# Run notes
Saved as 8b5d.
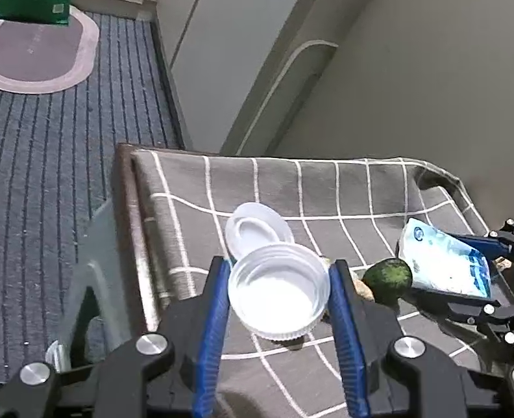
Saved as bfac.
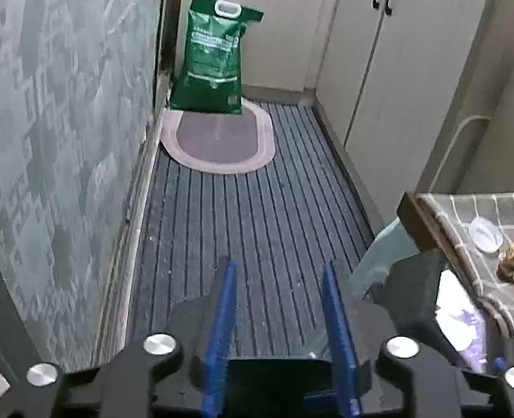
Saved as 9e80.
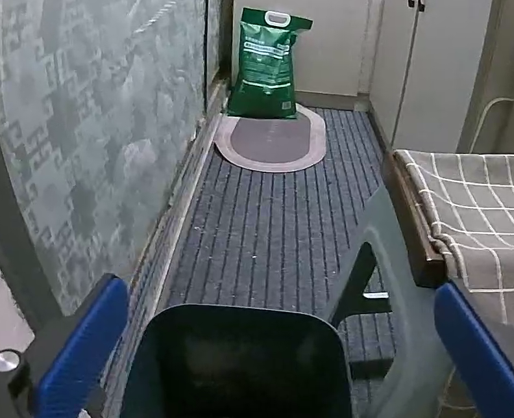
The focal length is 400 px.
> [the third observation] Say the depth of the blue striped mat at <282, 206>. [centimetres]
108.8 centimetres
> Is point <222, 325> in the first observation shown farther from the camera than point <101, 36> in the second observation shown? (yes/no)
no
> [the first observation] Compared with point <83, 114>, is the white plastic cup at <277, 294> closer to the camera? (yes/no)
yes
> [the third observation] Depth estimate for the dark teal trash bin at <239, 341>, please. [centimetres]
47.5 centimetres
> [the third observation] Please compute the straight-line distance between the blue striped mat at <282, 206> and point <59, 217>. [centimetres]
74.7 centimetres
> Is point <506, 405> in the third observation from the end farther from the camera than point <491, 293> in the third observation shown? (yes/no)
no
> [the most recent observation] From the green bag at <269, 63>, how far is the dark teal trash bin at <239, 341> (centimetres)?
119.7 centimetres
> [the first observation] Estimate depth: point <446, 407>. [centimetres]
6.3 centimetres
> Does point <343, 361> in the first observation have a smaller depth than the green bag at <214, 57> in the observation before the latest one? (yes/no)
yes
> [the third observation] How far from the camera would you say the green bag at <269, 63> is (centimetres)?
143.7 centimetres
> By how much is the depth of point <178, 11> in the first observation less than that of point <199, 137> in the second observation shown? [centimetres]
27.2 centimetres
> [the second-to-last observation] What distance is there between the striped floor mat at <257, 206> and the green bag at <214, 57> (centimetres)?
61.9 centimetres
